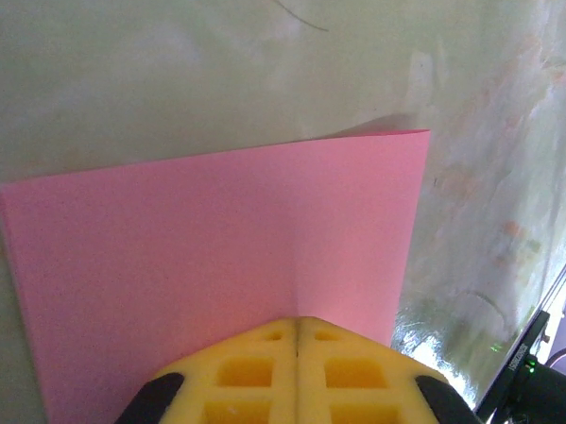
[request] Left or right: where is the pink paper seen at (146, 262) relative to the jaws?
[reply] left
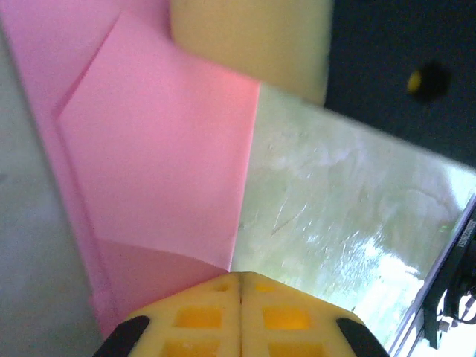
[request] Left or right: where is the pink paper seen at (144, 123) relative to the jaws?
[reply] left
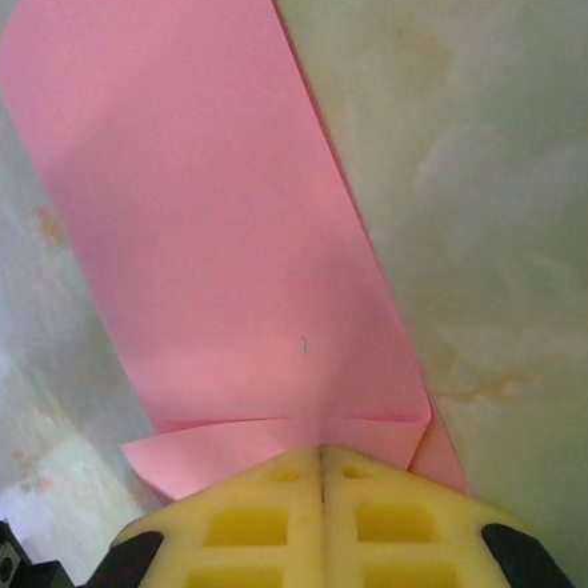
[request] Left or right: where is the paper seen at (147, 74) relative to the jaws?
[reply] left
